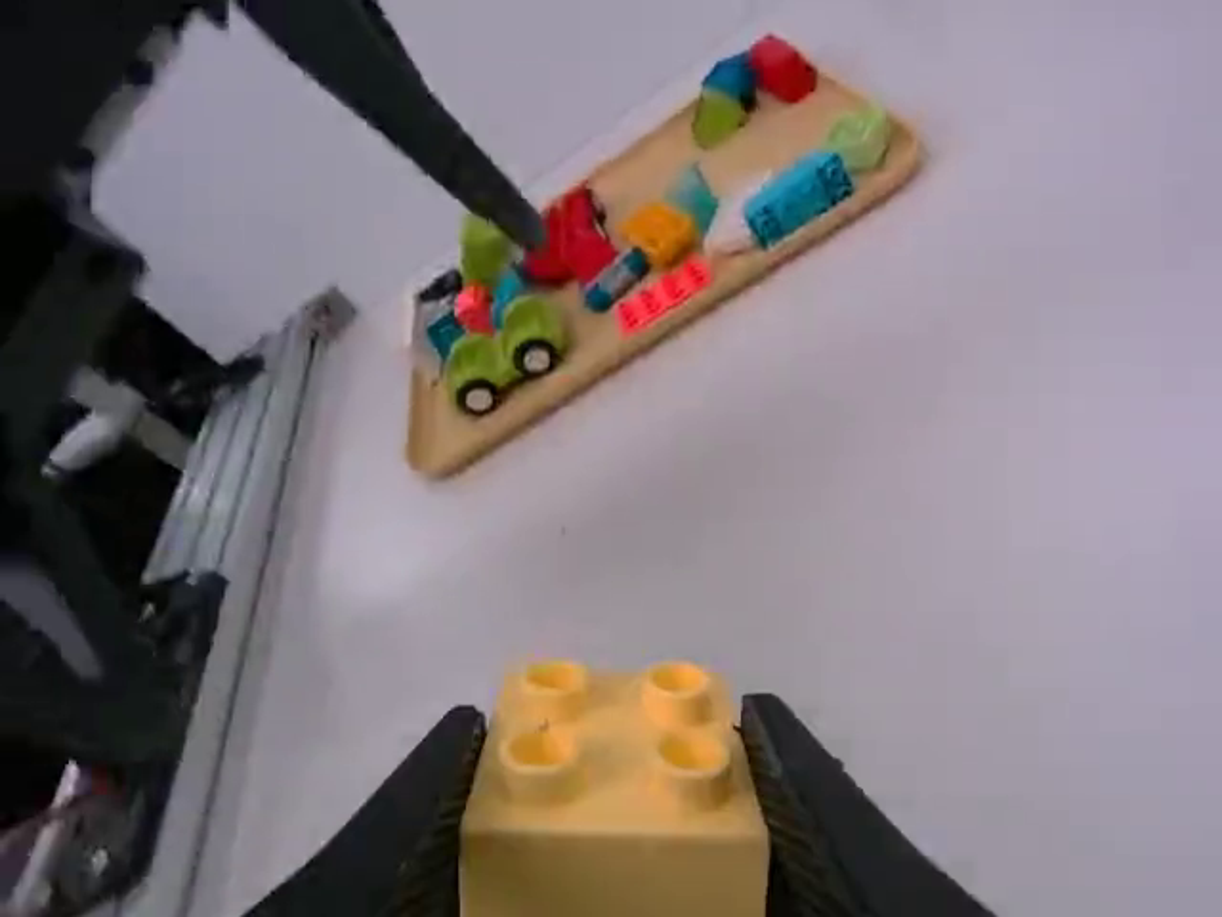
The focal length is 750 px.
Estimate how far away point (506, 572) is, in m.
0.407
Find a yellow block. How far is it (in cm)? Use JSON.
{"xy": [659, 228], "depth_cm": 49.7}
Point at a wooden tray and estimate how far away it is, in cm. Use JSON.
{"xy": [447, 440], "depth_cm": 51.9}
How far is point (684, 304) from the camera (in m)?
0.447
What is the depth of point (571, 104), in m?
0.728
